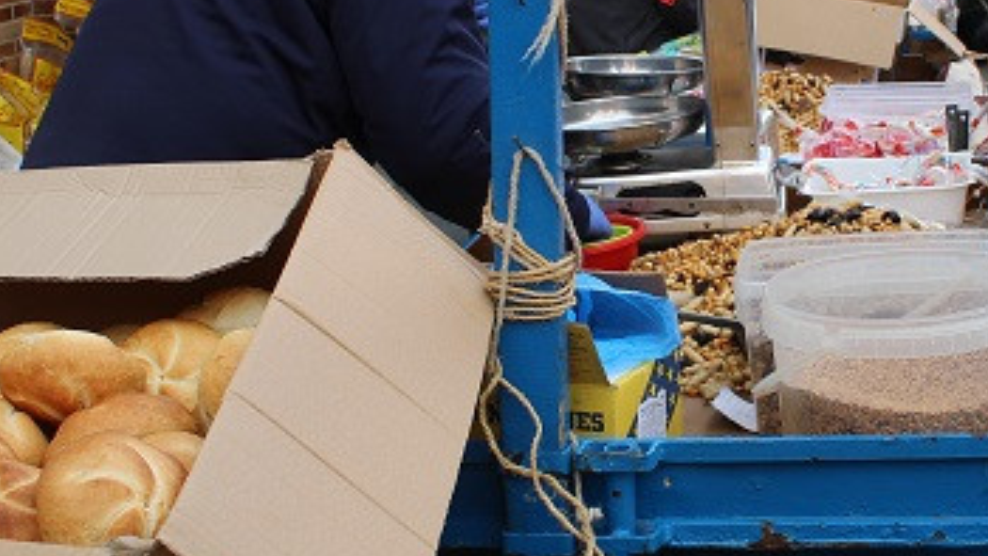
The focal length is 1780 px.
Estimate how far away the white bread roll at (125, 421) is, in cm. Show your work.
Endpoints: (49, 445), (202, 436)
Real span: about 18.9 cm
Span in pixels = sqrt((202 - 49)^2 + (445 - 436)^2) = 153 px
Distance = focal length * real span / span in pixels = 1780 * 18.9 / 153 = 219.9 cm
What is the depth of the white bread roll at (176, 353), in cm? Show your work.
Endpoints: (118, 342), (219, 342)
Real span: about 14.0 cm
Span in pixels = 219 - 118 = 101 px
Distance = focal length * real span / span in pixels = 1780 * 14.0 / 101 = 246.7 cm
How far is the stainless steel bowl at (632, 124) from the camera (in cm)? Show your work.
Endpoints: (561, 130), (701, 119)
Real span: about 36.8 cm
Span in pixels = sqrt((701 - 561)^2 + (130 - 119)^2) = 140 px
Distance = focal length * real span / span in pixels = 1780 * 36.8 / 140 = 467.9 cm
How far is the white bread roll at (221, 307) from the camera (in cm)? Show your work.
Endpoints: (182, 317), (269, 301)
Real span: about 12.9 cm
Span in pixels = sqrt((269 - 182)^2 + (317 - 301)^2) = 88 px
Distance = focal length * real span / span in pixels = 1780 * 12.9 / 88 = 260.9 cm
